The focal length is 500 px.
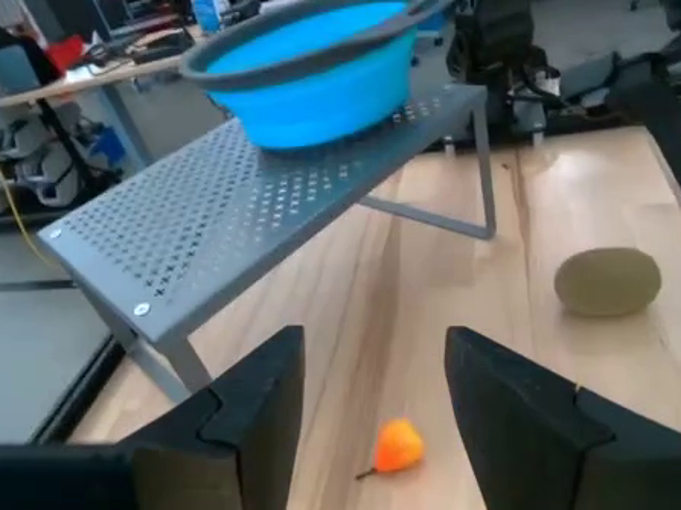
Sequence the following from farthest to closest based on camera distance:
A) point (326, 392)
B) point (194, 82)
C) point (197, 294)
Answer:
point (326, 392), point (194, 82), point (197, 294)

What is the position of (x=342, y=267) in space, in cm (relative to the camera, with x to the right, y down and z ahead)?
(0.1, 1.3, 51.5)

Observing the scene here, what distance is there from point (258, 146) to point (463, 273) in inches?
8.61

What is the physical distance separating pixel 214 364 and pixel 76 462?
43.7 cm

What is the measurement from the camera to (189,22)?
2332 mm

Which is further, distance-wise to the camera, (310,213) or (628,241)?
(628,241)

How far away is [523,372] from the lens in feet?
0.264

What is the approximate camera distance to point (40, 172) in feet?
8.866

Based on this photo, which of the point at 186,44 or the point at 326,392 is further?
the point at 186,44

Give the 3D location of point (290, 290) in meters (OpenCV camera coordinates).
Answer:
(-0.052, 0.036, 0.508)

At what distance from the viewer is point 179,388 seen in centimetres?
43.7

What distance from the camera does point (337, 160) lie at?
1.194ft

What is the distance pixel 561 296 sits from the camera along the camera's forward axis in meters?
0.385

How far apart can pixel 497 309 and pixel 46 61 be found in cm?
257.6

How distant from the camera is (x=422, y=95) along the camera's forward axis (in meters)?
0.421

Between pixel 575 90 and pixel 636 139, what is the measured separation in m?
0.318

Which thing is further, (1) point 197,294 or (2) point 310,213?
(2) point 310,213

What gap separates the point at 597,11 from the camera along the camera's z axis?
3.263m

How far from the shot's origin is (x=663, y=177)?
0.493m

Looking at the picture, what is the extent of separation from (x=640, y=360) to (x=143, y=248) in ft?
1.160

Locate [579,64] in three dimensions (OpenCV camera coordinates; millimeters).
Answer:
(144, -114, 299)

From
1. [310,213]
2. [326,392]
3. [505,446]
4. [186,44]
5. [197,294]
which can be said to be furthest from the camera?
[186,44]

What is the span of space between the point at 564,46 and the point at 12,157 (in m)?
3.181
